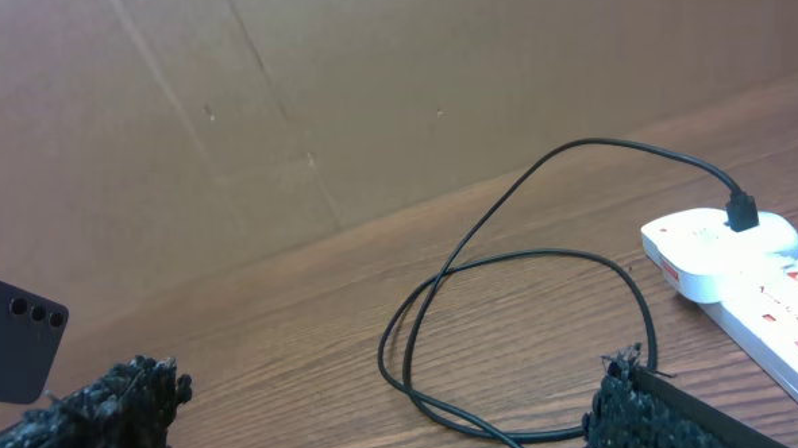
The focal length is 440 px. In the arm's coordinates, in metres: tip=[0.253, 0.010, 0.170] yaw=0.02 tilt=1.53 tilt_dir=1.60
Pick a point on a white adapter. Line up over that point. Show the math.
White adapter: pixel (740, 271)
Spot straight below the gripper: below the picture
Offset right in the picture: about 0.165 m
Offset up in the picture: about 0.147 m
Picture right, in the arm's axes = (cos(yaw), sin(yaw)) = (cos(0.02), sin(0.02)) = (1.000, 0.020)
Picture up, in the arm's axes = (-sin(yaw), cos(yaw)) = (-0.020, 1.000)
Move = offset right * picture right + offset up * picture up = 0.165 * (1.000, 0.020) + 0.147 * (-0.020, 1.000) = (0.162, 0.150) m
Goal = tip + move = (0.253, 0.010) + (0.162, 0.150) = (0.415, 0.160) m
Length of the move = sqrt(0.162^2 + 0.150^2) = 0.221 m
Lined up before moving (within 0.02 m)? 0.221 >= 0.02, so no
